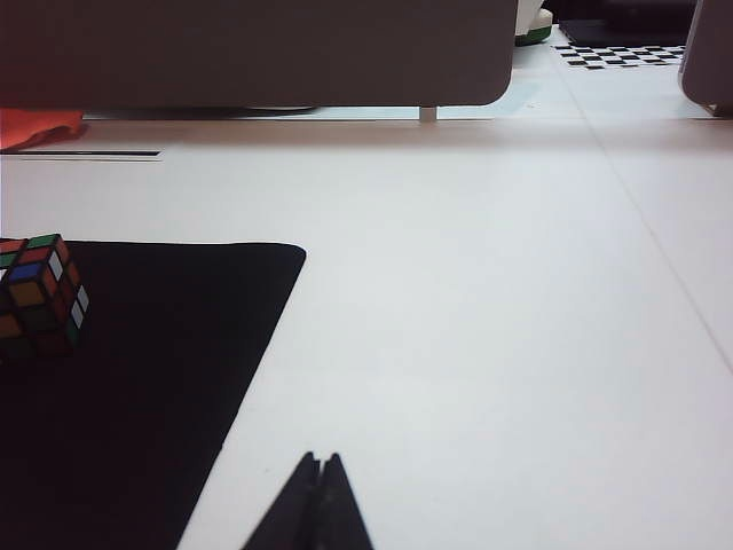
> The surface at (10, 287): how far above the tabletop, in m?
0.058
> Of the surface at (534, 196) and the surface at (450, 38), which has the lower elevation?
surface at (534, 196)
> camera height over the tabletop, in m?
0.220
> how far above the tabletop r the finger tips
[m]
0.136
